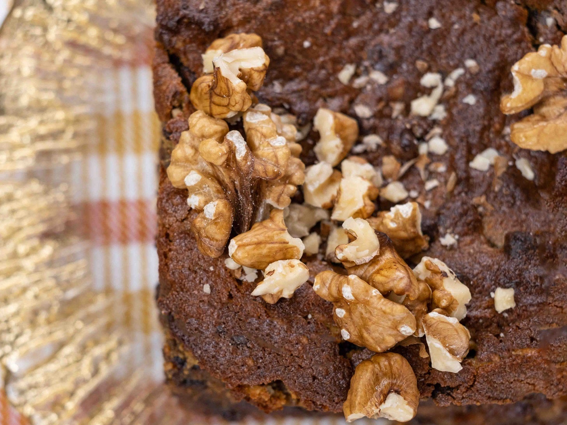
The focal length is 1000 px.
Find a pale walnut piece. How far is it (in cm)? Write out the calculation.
Position in the image: (364, 312)
Edges: (315, 277), (403, 339)
Apparent size = √((403 − 315)² + (339 − 277)²) = 108 px
True size ≈ 2.0 cm
Depth = focal length × true size ÷ apparent size = 1000 × 2.0 ÷ 108 = 18.5 cm
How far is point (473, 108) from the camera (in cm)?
20.4
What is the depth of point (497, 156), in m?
0.203
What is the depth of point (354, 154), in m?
0.207
